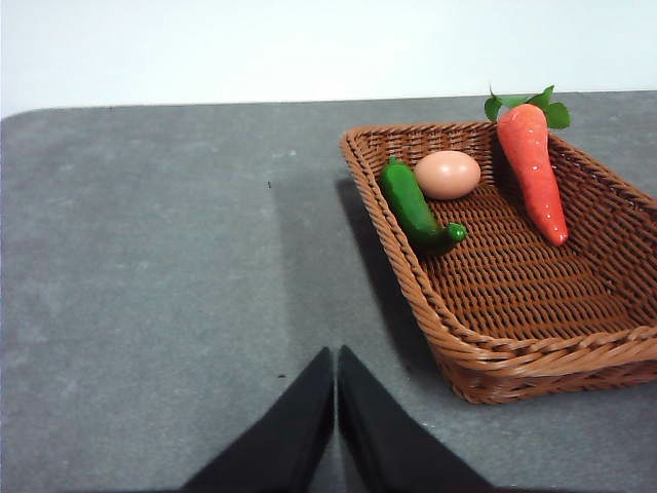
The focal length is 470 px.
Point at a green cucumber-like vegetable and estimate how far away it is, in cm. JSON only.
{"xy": [400, 187], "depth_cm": 38.7}
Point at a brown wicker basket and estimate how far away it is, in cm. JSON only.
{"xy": [524, 317], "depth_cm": 30.2}
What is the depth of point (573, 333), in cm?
29.1
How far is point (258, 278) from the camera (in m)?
0.35
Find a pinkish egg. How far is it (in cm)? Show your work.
Pixel: (448, 175)
Edges: (445, 151), (450, 198)
Span in the image = √((450 - 445)² + (198 - 151)²) = 47 px
True span ≈ 4.3 cm
Depth = focal length · true span / span in the image = 470 · 4.3 / 47 = 43.0 cm
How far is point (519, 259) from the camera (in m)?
0.35
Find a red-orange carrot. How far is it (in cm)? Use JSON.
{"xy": [520, 125], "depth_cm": 41.1}
